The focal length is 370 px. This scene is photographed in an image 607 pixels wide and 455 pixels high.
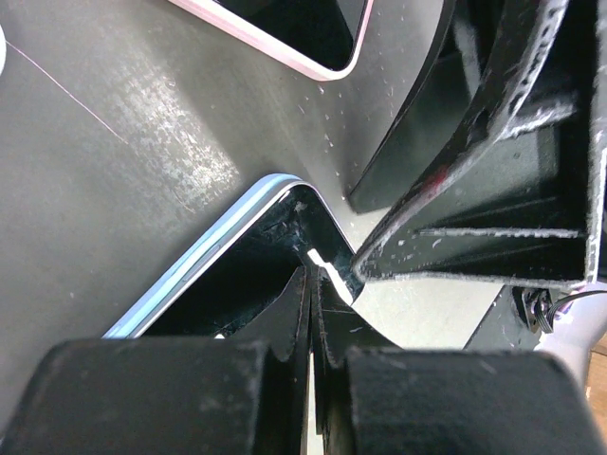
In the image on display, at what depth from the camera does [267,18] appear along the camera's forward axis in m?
0.130

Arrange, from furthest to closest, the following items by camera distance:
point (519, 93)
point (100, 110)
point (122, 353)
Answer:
1. point (100, 110)
2. point (519, 93)
3. point (122, 353)

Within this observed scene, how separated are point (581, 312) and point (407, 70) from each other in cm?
46.4

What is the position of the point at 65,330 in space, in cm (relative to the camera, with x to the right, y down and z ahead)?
(-7.8, 3.3, 11.8)

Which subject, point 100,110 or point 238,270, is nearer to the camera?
point 100,110

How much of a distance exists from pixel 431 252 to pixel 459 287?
15.8cm

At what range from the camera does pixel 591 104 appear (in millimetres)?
80

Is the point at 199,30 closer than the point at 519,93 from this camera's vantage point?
No

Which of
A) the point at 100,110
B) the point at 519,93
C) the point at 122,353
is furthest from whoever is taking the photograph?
the point at 100,110

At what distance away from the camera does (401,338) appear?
237 millimetres

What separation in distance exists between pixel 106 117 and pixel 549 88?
0.122m

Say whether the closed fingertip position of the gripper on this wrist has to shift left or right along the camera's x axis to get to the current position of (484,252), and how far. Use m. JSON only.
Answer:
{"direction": "right", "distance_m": 0.062}

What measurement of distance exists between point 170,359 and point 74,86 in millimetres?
107

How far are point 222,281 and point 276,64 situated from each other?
0.087 metres

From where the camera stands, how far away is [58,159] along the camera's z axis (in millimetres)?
108

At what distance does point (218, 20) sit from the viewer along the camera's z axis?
0.122 m

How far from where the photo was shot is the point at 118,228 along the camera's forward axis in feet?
0.400

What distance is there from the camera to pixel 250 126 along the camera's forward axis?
145 millimetres

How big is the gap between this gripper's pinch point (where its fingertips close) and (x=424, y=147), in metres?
0.074

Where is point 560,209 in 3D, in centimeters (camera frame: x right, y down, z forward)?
(7.6, -0.5, 11.0)

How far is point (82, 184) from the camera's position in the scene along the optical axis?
11.3 cm

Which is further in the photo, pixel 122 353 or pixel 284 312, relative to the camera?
pixel 284 312

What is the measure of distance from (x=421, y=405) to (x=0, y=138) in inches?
4.81

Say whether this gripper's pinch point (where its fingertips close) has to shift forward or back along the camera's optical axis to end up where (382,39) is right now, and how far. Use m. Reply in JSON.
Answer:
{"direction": "forward", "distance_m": 0.031}

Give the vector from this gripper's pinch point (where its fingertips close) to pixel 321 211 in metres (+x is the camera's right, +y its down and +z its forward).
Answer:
(0.004, -0.026, 0.004)

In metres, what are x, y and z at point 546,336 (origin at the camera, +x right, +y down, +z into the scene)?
(0.267, 0.121, 0.410)

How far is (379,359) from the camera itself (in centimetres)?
3.3
